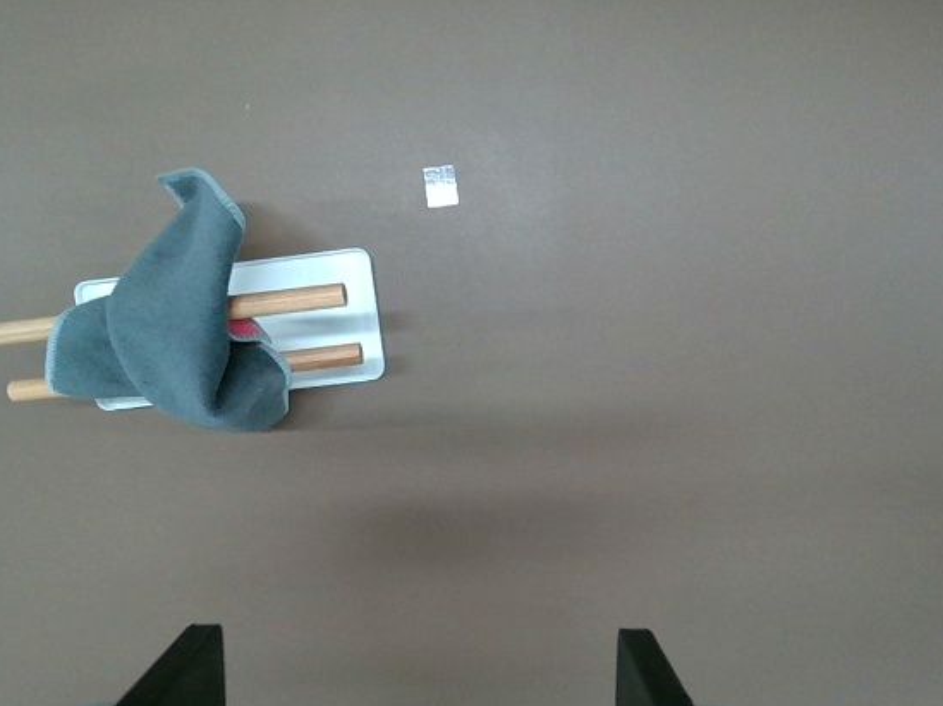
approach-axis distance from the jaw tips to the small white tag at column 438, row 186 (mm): 378
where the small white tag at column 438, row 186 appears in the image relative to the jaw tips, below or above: above
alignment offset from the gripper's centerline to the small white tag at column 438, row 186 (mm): 12 left; 190 up
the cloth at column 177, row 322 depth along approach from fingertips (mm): 235
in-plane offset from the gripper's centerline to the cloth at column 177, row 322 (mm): 160 left; 81 up
